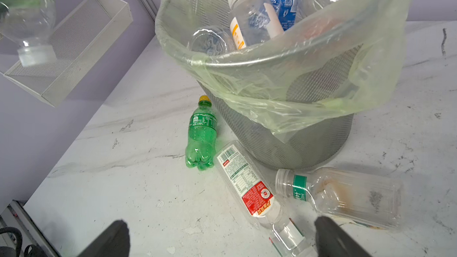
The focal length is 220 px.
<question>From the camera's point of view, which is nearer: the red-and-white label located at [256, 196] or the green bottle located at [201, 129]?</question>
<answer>the red-and-white label</answer>
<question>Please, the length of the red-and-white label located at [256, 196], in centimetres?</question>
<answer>11.2 cm</answer>
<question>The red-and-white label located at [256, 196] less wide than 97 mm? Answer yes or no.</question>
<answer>yes</answer>
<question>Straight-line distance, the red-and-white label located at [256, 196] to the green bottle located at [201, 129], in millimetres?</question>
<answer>169 mm</answer>
